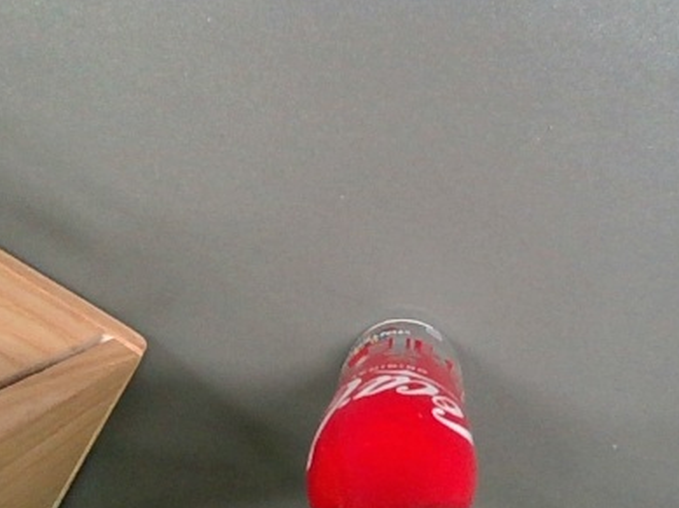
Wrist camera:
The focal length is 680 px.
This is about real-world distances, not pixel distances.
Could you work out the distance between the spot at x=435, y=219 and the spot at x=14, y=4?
~7.7 in.
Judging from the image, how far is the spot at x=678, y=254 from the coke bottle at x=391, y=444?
~6.9 in.
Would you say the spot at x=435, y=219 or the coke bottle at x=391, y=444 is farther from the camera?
The spot at x=435, y=219.
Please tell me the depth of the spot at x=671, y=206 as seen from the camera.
~11.1 in.
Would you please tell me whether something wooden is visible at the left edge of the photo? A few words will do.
Yes, there is.
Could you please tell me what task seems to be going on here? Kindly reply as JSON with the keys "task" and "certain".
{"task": "possibly reaching for or handling the red Coca-Cola container", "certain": false}
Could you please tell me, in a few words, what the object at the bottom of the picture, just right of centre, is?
A red Coca-Cola container
